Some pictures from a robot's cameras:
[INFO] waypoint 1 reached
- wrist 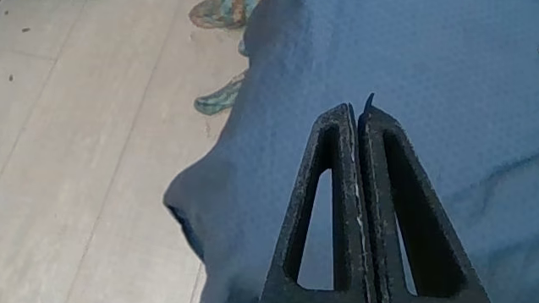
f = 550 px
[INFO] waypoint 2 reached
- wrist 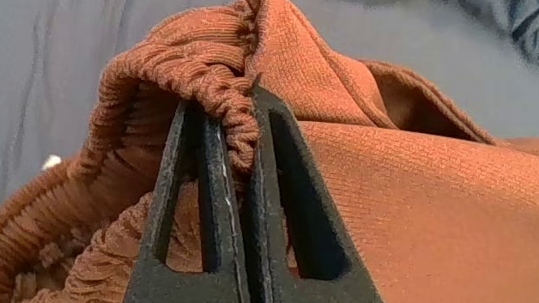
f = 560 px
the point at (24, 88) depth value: 0.462m
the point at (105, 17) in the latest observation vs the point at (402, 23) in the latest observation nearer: The point at (105, 17) in the latest observation
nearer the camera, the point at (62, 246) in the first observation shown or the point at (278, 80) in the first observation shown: The point at (278, 80) in the first observation shown
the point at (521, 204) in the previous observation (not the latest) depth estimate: 0.406m
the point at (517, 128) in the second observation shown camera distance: 0.833m
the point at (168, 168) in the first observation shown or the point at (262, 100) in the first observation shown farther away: The point at (168, 168) in the first observation shown
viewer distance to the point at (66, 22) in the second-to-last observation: 1.035m
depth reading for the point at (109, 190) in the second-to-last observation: 0.925m
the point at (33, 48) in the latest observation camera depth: 0.479m
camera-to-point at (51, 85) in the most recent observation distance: 0.477m
